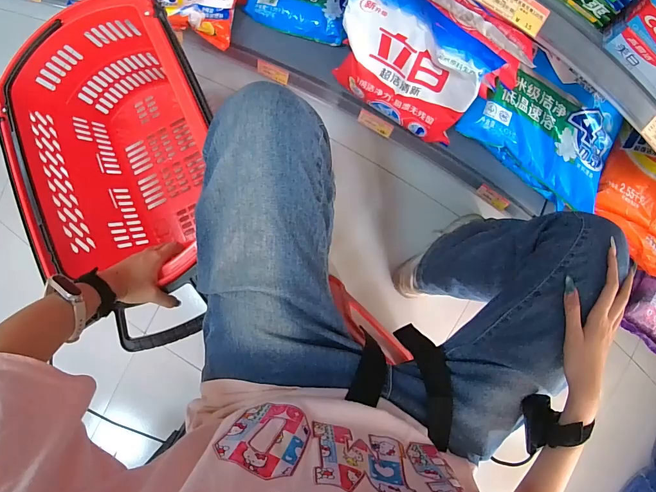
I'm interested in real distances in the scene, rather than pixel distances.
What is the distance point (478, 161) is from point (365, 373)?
0.46 meters

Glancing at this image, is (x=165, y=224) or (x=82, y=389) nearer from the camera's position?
(x=82, y=389)

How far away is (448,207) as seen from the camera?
2.558 feet

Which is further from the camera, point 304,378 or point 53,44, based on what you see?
point 53,44

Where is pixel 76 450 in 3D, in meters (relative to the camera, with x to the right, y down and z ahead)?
(-0.181, 0.158, 0.225)

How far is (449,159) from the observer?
699 mm

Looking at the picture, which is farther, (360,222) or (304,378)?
(360,222)

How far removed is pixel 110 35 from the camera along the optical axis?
0.52 meters

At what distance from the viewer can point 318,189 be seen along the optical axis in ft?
1.30

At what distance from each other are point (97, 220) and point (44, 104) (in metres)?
0.23

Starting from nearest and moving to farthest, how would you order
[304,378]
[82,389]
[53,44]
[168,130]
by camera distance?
[82,389] < [304,378] < [53,44] < [168,130]

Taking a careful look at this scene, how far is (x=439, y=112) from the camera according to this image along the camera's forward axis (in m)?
0.59

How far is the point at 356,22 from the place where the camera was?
1.752ft

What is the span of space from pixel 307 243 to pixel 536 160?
0.44 m

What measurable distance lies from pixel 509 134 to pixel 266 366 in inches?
20.10

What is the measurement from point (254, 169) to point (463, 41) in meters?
0.34

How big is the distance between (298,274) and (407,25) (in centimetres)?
39.2

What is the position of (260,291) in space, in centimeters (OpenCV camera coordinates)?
(-6.3, 4.3, 36.7)

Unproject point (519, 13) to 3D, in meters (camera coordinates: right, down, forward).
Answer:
(0.201, -0.218, 0.303)

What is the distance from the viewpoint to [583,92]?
48.2cm

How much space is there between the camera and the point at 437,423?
371mm

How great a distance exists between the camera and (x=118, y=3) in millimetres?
446

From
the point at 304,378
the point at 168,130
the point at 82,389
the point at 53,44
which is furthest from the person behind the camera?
the point at 168,130
